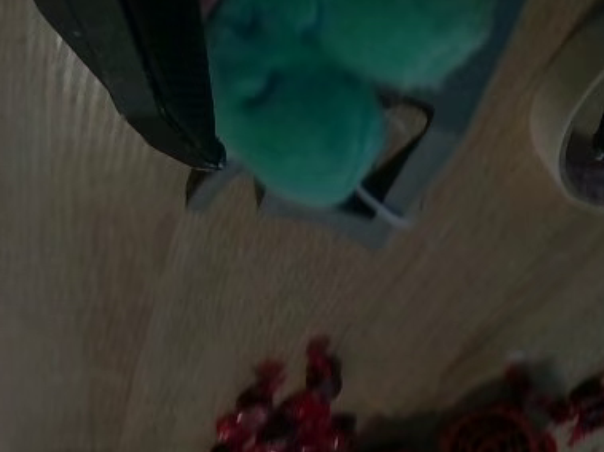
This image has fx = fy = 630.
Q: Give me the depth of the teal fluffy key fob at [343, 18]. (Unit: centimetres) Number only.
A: 10.5
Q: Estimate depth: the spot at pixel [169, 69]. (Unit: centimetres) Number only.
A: 8.2
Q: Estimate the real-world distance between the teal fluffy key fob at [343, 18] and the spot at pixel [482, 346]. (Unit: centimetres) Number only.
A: 27.3
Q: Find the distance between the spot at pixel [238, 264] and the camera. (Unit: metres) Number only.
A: 0.255
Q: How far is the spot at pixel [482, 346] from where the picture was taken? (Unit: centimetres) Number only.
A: 34.1
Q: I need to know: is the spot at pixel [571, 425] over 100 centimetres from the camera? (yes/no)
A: No
